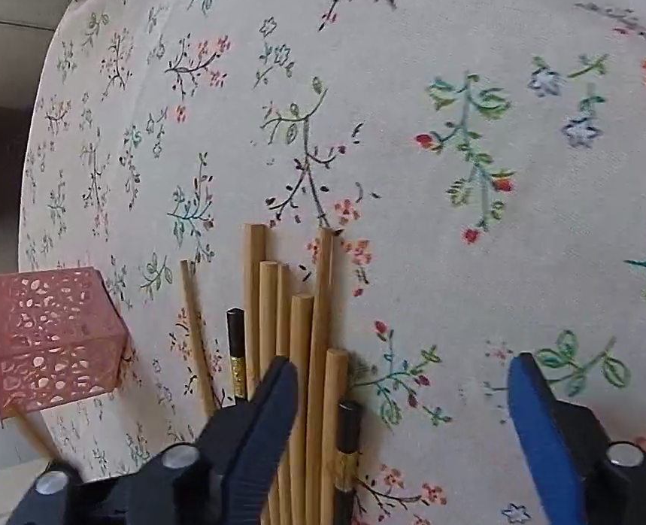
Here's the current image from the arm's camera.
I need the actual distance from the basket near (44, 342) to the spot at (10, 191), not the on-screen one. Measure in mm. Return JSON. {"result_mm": 769}
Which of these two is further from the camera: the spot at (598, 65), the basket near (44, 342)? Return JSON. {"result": "basket near (44, 342)"}
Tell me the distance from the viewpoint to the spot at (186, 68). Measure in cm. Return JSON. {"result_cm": 22.7}
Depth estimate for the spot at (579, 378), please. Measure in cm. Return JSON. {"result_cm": 11.7}
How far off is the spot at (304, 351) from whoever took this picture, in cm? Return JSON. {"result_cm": 18.0}
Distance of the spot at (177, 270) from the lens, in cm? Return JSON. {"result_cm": 24.2}
